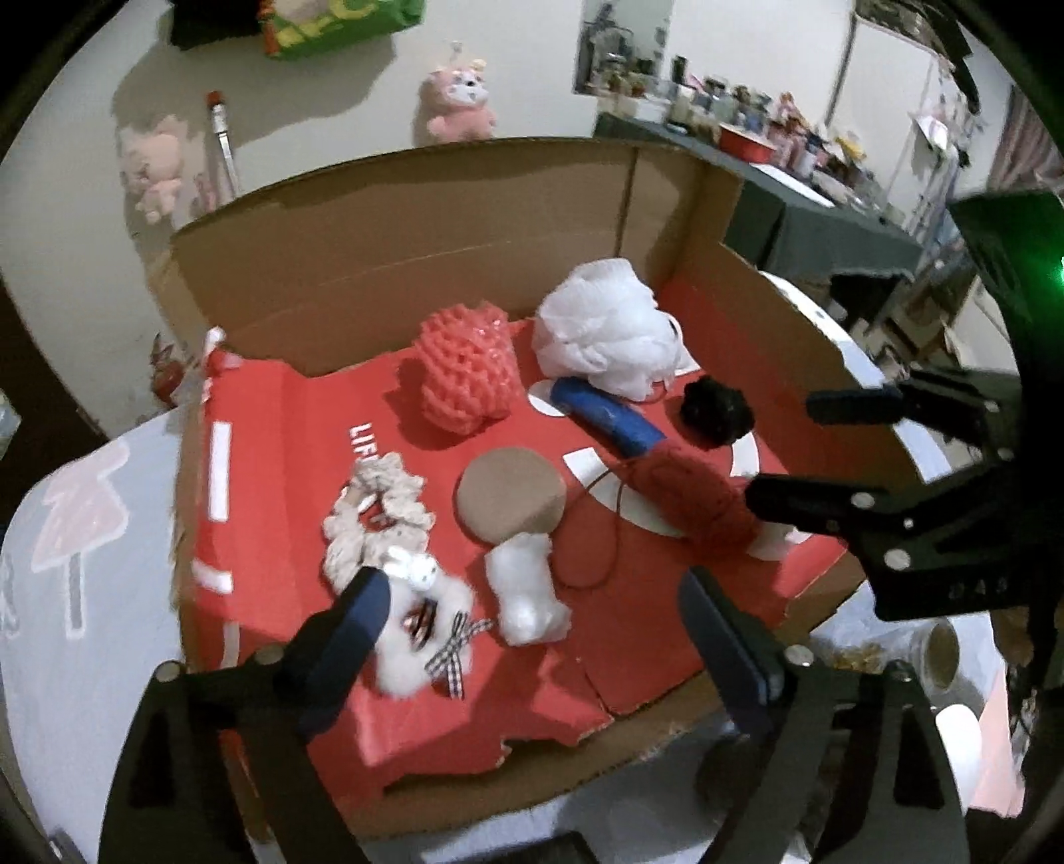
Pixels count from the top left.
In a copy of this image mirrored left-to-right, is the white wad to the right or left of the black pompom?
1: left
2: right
2
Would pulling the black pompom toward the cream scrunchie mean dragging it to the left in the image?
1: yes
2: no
1
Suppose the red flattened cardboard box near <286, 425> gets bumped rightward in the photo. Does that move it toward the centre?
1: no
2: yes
2
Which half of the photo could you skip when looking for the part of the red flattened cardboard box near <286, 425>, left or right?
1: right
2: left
1
